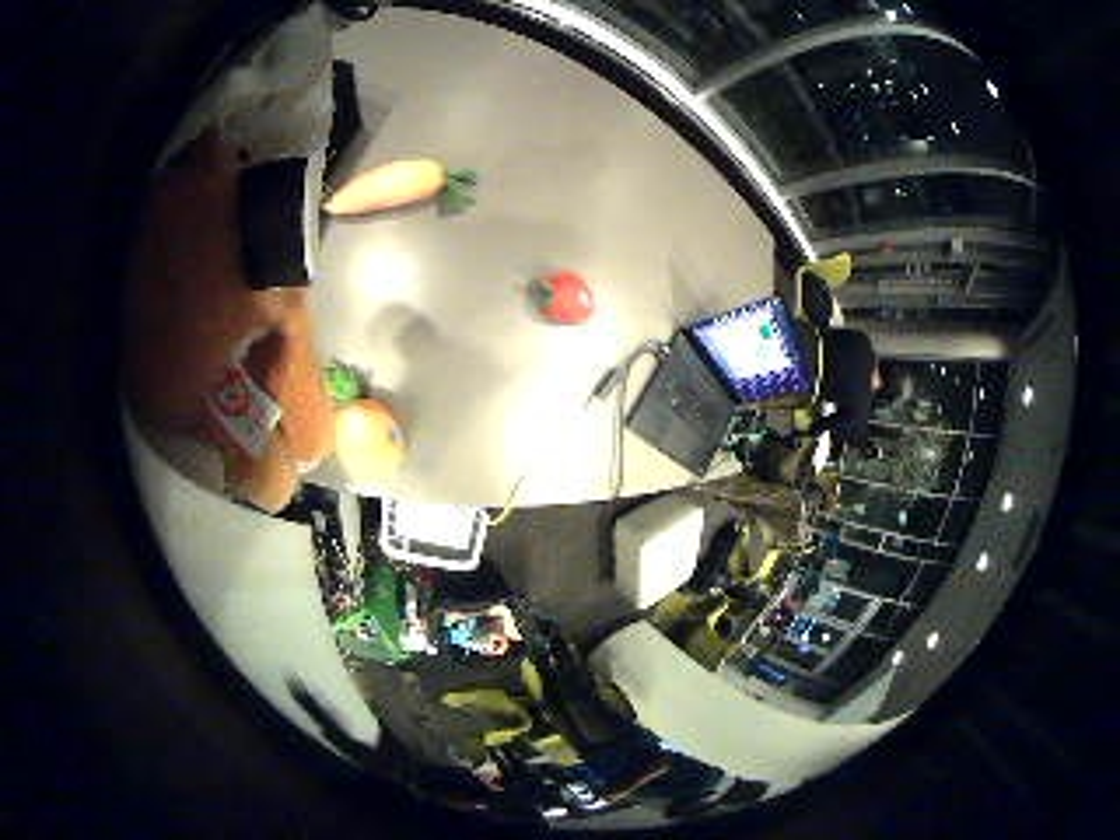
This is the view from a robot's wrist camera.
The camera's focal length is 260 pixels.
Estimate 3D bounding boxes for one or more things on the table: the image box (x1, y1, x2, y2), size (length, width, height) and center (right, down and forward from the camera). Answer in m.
- red tomato: [532, 270, 595, 326]; [0.070, 0.067, 0.070]; [0.003, -0.181, 0.369] m

